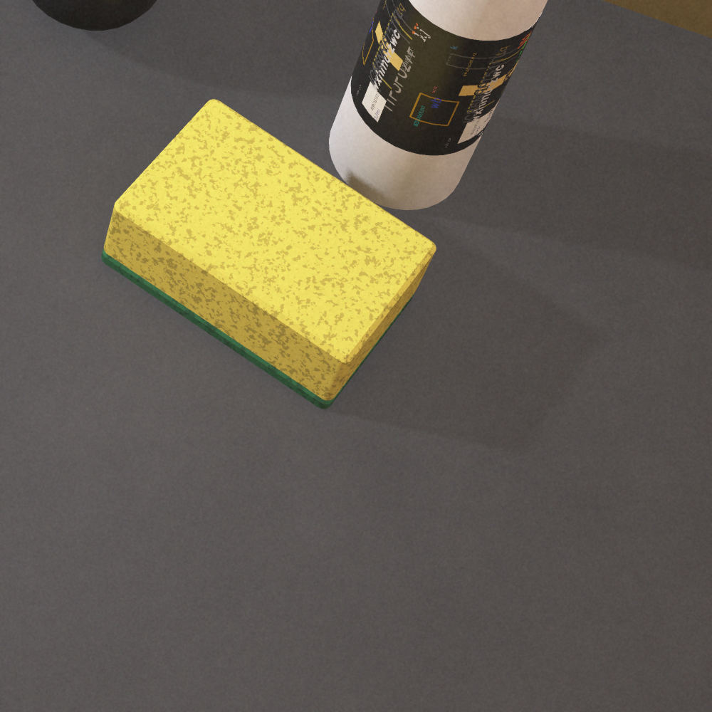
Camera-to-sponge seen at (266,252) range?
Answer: about 32.2 inches
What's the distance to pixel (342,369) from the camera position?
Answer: about 31.8 inches
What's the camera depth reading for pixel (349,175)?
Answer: about 35.1 inches
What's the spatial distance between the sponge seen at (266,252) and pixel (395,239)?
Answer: about 2.1 inches
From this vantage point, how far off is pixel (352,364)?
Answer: about 32.2 inches
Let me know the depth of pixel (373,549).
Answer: about 31.8 inches
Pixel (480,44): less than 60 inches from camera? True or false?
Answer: true
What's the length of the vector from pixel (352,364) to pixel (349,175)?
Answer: about 4.3 inches
